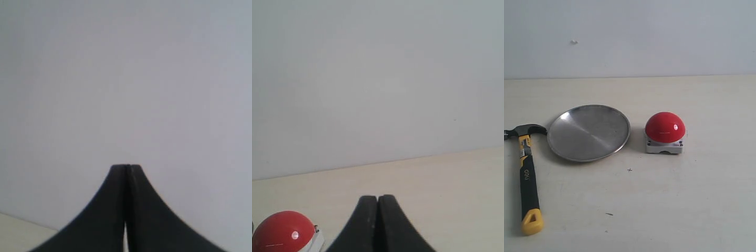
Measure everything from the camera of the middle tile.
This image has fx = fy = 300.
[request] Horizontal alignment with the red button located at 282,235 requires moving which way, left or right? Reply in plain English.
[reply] The red button located at 282,235 is positioned to the gripper's left.
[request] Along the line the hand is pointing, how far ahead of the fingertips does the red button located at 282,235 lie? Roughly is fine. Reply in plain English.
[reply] The forward offset of the red button located at 282,235 from the gripper's fingertips along the gripper's pointing direction is 23 cm.
